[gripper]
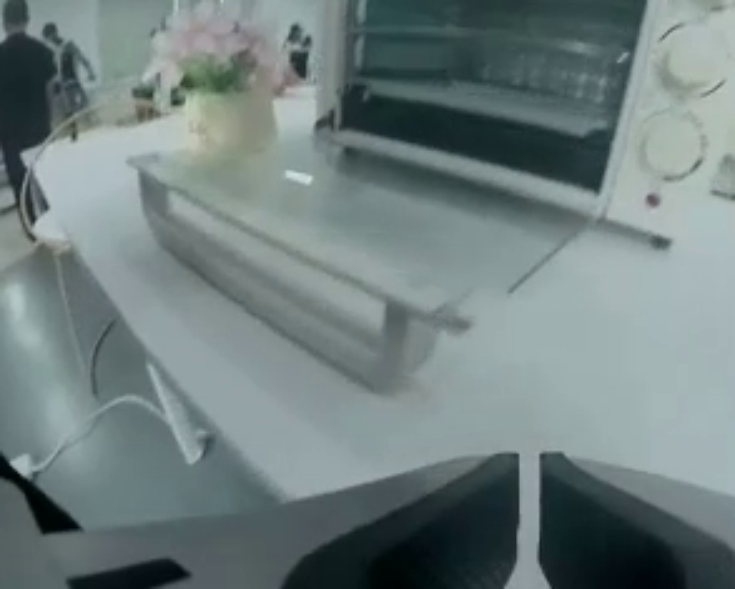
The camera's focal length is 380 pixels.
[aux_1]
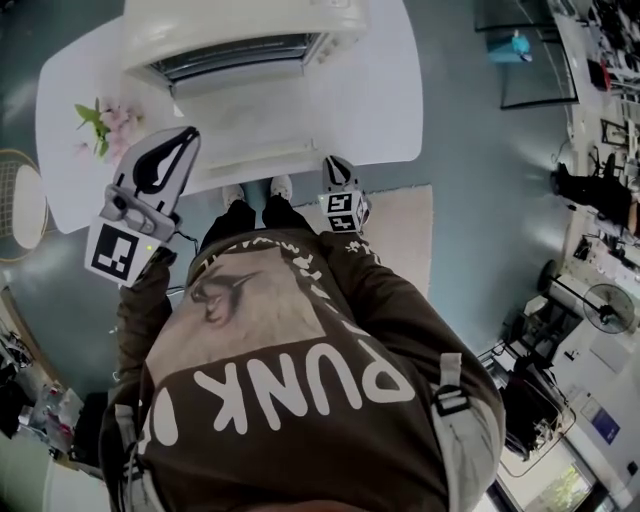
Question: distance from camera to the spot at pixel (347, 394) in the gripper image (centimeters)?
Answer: The distance from the camera to the spot at pixel (347, 394) in the gripper image is 18 cm.

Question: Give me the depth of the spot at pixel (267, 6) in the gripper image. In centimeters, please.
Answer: The range from the camera to the spot at pixel (267, 6) in the gripper image is 488 cm.

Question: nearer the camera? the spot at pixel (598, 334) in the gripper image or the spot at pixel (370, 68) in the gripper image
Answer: Looking at the spot at pixel (598, 334) in the gripper image and the spot at pixel (370, 68) in the gripper image, what sits nearer the lens is the spot at pixel (598, 334) in the gripper image.

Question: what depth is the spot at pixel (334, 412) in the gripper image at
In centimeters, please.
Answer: The spot at pixel (334, 412) in the gripper image lies at roughly 17 cm from the camera.

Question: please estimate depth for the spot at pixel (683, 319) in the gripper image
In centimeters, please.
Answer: The distance from the camera to the spot at pixel (683, 319) in the gripper image is 18 cm.

